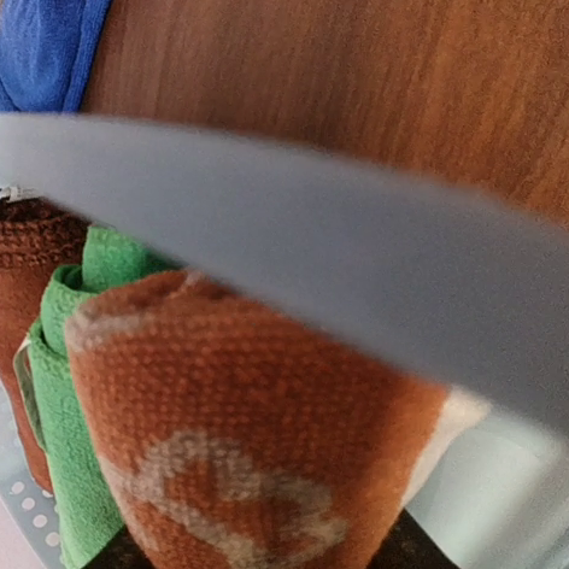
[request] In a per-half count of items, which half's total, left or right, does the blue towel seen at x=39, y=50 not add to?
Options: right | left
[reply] right
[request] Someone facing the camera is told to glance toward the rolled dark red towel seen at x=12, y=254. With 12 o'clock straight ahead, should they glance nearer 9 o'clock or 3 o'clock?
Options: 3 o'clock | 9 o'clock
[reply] 3 o'clock
